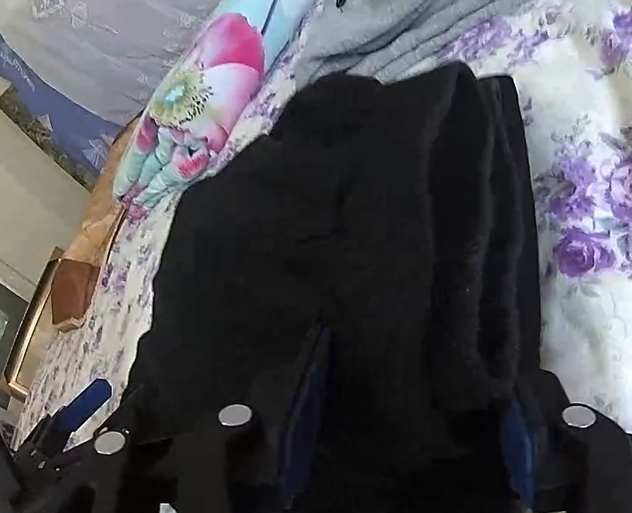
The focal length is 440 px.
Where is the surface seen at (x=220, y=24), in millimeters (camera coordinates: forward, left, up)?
(535, 146, 312)

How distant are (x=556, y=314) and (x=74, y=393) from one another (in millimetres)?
672

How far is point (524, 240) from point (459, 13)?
200 millimetres

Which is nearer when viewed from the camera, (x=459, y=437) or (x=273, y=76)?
(x=459, y=437)

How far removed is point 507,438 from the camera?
8.0 centimetres

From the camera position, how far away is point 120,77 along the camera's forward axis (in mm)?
1045

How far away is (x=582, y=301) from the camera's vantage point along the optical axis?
11.0cm

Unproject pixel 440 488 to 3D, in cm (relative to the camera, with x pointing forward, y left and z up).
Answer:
(10.3, -3.0, -6.4)

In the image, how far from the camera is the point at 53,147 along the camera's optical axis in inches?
64.77

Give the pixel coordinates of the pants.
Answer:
[337,251]

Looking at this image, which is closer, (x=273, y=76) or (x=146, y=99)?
(x=273, y=76)

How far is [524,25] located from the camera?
7.92 inches

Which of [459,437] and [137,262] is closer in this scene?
[459,437]

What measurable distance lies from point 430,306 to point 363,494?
0.194 feet

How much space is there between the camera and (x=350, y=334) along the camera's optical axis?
0.398 ft

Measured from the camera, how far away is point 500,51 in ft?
0.67

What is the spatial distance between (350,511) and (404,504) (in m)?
0.02

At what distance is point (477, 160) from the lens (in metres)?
0.12
